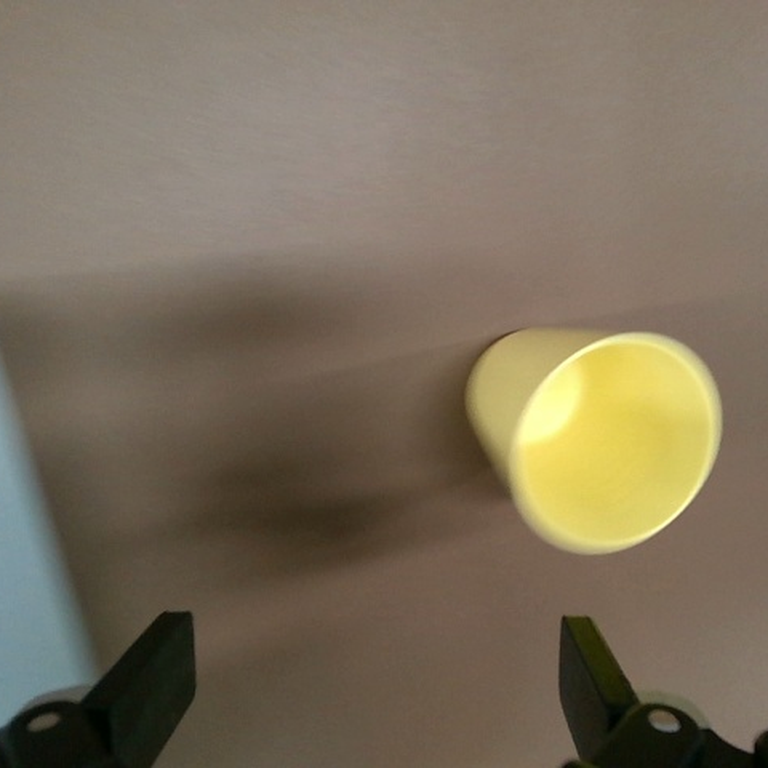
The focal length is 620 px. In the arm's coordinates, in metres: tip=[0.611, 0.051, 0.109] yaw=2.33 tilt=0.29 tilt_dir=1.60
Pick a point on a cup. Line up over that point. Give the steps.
Cup: at (597, 424)
Going straight down, the gripper lands at: (337, 462)
Error right in the image: about 0.118 m
Error up in the image: about 0.011 m
Image right, in the arm's axes = (cos(yaw), sin(yaw)) = (cos(2.33), sin(2.33)) = (-0.688, 0.725)
Image up, in the arm's axes = (-sin(yaw), cos(yaw)) = (-0.725, -0.688)
Move = error right * image right + error up * image up = 0.118 * (-0.688, 0.725) + 0.011 * (-0.725, -0.688) = (-0.089, 0.078) m
New position = tip + move = (0.611, 0.051) + (-0.089, 0.078) = (0.522, 0.129) m
Distance to move = sqrt((-0.089)^2 + 0.078^2) = 0.118 m
Lined up already (within 0.02 m)? 0.118 >= 0.02, so no
